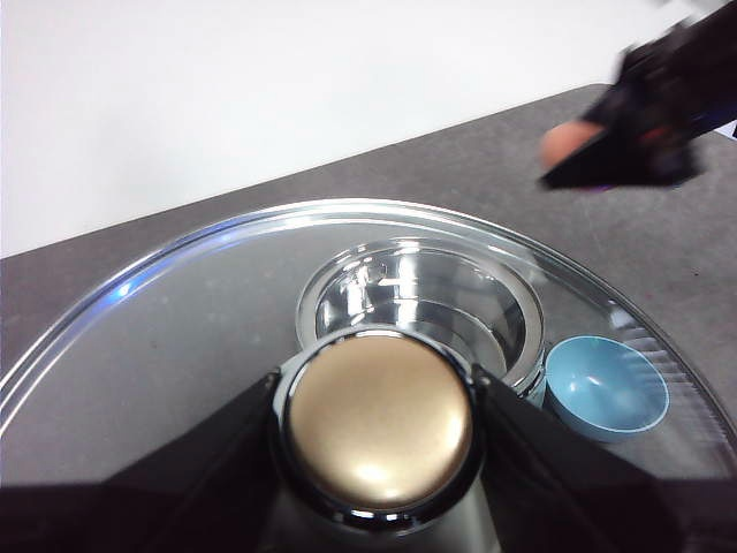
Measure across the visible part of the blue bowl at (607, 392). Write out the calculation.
Real size ≈ 10.6 cm
Opposite edges: (607, 339), (607, 441)
Size in pixels = 441 - 339 = 102 px
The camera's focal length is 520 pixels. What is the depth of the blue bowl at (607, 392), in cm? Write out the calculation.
Distance from the camera = focal length · real size / size in pixels = 520 · 10.6 / 102 = 54.0 cm
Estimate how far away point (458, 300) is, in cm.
54.3
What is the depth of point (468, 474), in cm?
9.8
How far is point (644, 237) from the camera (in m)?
0.768
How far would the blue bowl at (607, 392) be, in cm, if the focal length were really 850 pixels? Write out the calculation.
Distance from the camera = focal length · real size / size in pixels = 850 · 10.6 / 102 = 88.3 cm
